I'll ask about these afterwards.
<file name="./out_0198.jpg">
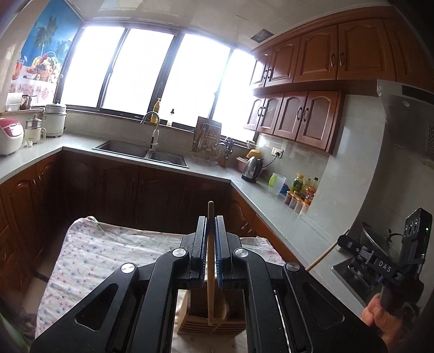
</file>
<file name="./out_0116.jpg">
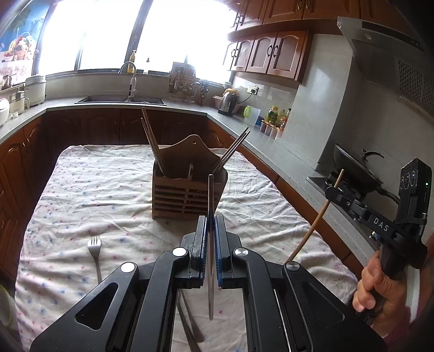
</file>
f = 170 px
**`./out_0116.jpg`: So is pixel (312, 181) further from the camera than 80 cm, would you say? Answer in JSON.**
{"result": false}

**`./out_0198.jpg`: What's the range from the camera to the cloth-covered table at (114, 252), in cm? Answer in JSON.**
{"result_cm": 41.3}

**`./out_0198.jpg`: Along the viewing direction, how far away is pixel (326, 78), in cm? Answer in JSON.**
{"result_cm": 69.8}

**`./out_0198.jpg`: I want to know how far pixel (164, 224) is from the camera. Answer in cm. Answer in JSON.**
{"result_cm": 139.2}

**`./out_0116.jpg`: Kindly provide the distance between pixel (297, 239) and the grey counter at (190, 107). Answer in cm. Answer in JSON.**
{"result_cm": 137.3}

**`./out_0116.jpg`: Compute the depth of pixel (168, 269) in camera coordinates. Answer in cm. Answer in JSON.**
{"result_cm": 6.1}

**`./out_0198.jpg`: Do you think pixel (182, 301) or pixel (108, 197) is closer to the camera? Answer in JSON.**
{"result": "pixel (182, 301)"}

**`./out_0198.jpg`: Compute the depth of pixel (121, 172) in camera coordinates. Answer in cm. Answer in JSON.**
{"result_cm": 113.0}

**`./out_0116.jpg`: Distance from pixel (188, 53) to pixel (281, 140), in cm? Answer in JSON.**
{"result_cm": 154.7}

